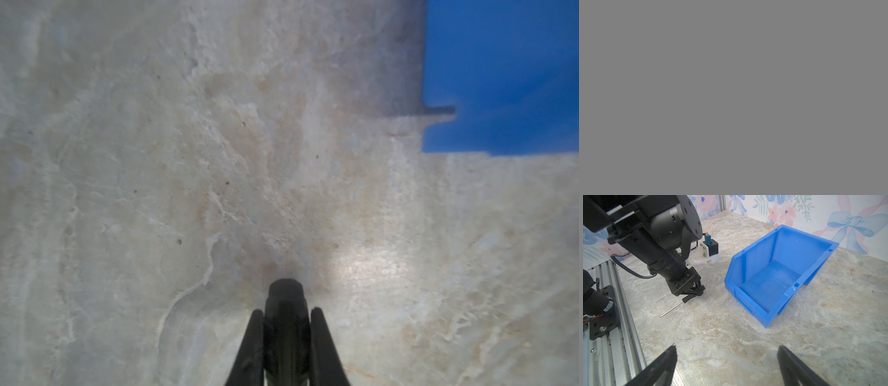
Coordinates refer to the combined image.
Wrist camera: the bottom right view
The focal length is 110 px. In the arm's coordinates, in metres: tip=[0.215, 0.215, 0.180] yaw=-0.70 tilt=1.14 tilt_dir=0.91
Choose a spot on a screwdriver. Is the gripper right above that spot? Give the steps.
Screwdriver: pixel (674, 307)
Spot straight below the gripper: (734, 368)
Error right in the image ≈ -0.178 m
Error up in the image ≈ 0.151 m
Image right, in the arm's axes = (cos(yaw), sin(yaw)) = (cos(-0.70), sin(-0.70)) = (0.765, -0.644)
Image up, in the arm's axes = (-sin(yaw), cos(yaw)) = (0.644, 0.765)
Move = error right × image right + error up × image up = -0.178 × (0.765, -0.644) + 0.151 × (0.644, 0.765) = (-0.039, 0.230) m
Goal = tip + move = (0.215, 0.215) + (-0.039, 0.230) = (0.176, 0.445) m
Length of the move = √((-0.039)² + 0.230²) = 0.233 m
Lined up (within 0.02 m)? 0.233 ≥ 0.02, so no
